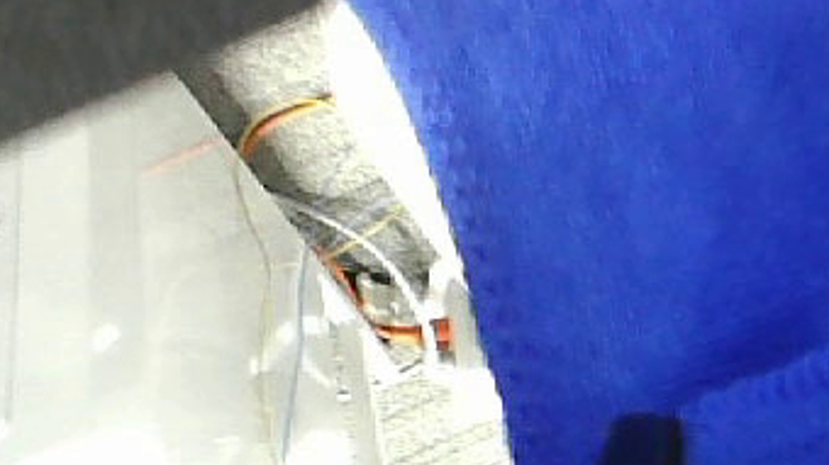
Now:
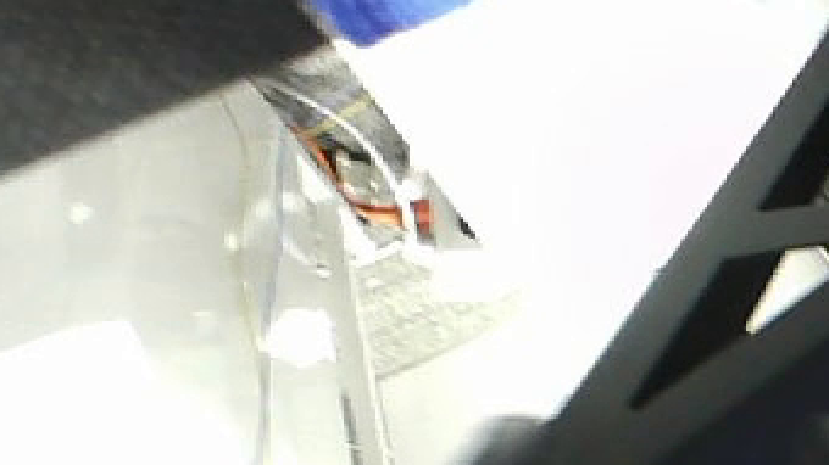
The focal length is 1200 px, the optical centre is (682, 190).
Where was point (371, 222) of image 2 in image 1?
[392, 343]
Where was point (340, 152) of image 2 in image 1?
[361, 273]
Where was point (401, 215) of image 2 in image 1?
[421, 335]
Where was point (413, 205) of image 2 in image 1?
[433, 324]
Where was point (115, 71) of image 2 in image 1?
[144, 26]
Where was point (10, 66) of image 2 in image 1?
[55, 17]
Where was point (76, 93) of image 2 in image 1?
[110, 46]
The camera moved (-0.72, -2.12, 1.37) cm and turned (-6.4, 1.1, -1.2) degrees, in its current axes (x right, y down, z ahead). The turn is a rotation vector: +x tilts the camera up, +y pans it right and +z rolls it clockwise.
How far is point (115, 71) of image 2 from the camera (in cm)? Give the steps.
Same point in image 1: (144, 26)
Lens distortion: small
Corrected for the turn = (144, 26) rotated by (6.4, -1.1, 1.2) degrees = (109, -127)
Shift in y = -127 - 71 = -198 px
Pixels from centre = -127 - 190 = -317 px
Depth = (focal length * move down - pixels from centre * move ahead) / shift = (1200 * (-2.12) - (-317) * 1.37) / (-198) = (-2544 - (-434.29)) / (-198) = -2109.71 / (-198) = 10.7 cm
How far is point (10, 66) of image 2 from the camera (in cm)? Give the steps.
Same point in image 1: (55, 17)
Lens distortion: too large to triangulate
Estimated depth ~ 10.2 cm
